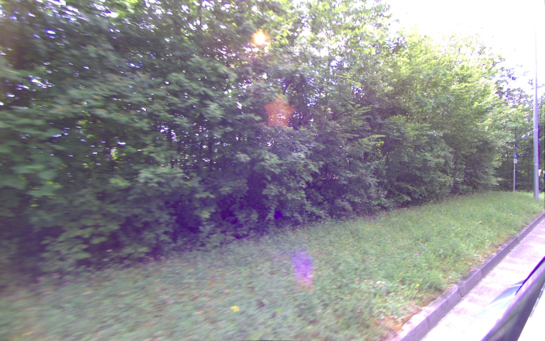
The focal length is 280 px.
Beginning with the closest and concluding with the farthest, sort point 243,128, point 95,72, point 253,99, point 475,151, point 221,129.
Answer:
point 95,72 → point 221,129 → point 253,99 → point 243,128 → point 475,151

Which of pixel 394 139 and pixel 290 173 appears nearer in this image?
pixel 290 173

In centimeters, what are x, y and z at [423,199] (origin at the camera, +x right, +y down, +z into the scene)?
(546, 109, 995)

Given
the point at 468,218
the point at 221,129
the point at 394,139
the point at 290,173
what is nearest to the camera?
the point at 221,129

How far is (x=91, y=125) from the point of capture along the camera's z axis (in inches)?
128

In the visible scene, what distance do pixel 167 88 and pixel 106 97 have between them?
2.34 ft

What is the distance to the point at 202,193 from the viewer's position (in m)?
4.18

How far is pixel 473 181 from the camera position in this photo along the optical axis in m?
14.6

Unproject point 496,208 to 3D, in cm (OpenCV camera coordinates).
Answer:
(671, 116, 831)

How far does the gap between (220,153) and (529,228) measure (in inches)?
297

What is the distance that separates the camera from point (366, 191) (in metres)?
7.21

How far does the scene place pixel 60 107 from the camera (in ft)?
9.34

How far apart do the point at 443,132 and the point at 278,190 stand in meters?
8.36

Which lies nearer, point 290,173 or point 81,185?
point 81,185

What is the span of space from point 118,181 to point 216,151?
1474 millimetres

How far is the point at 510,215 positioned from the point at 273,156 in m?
6.50

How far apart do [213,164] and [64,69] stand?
8.75 ft

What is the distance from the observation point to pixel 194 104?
12.6 feet

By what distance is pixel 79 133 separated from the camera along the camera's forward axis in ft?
11.7

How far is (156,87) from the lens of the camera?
12.6 feet

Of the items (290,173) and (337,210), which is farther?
(337,210)

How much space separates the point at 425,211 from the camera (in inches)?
278

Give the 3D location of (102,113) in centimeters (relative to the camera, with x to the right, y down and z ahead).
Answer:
(-158, -49, 268)
